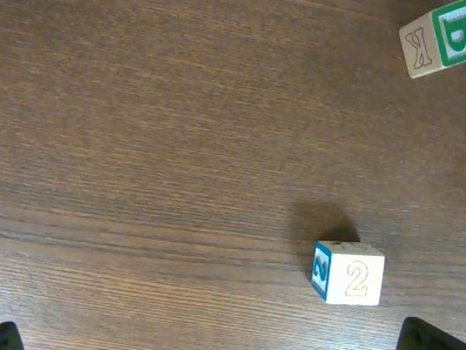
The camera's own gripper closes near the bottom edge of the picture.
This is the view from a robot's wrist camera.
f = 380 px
The gap between the jaw tips and the number block at column 349, row 262 is about fourteen centimetres.
